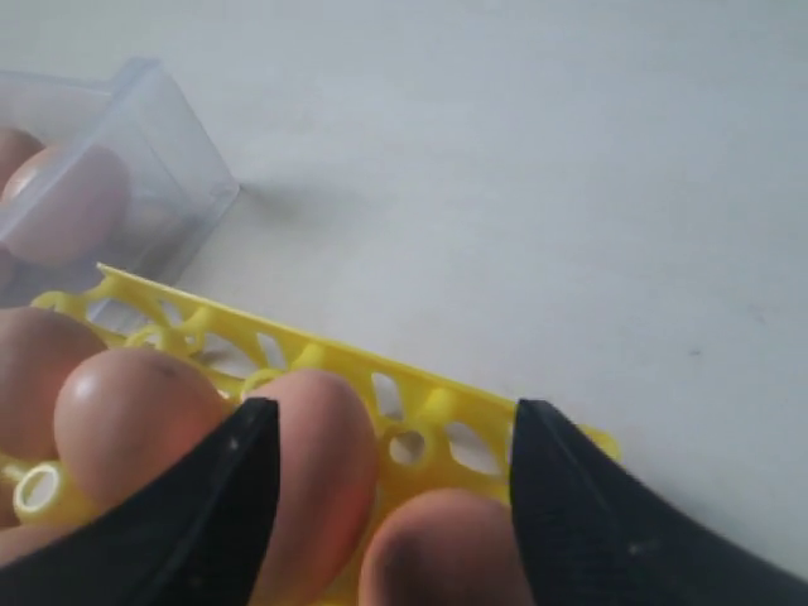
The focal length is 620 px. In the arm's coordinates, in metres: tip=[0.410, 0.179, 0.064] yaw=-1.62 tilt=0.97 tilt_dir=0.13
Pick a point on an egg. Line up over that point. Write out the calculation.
Egg: at (442, 548)
Going straight down, the gripper lands at: (427, 483)
Error right in the picture ≈ 0.004 m
Error up in the picture ≈ -0.016 m
Picture right, in the arm's axes = (cos(yaw), sin(yaw)) = (cos(-1.62), sin(-1.62)) = (-0.049, -0.999)
Picture up, in the arm's axes = (-sin(yaw), cos(yaw)) = (0.999, -0.049)
Move = error right * picture right + error up * picture up = 0.004 * (-0.049, -0.999) + (-0.016) * (0.999, -0.049) = (-0.016, -0.003) m
New position = tip + move = (0.410, 0.179) + (-0.016, -0.003) = (0.394, 0.176) m
Length of the move = sqrt((-0.016)^2 + (-0.003)^2) = 0.016 m
Already lined up (within 0.02 m)? 0.016 < 0.02, so yes
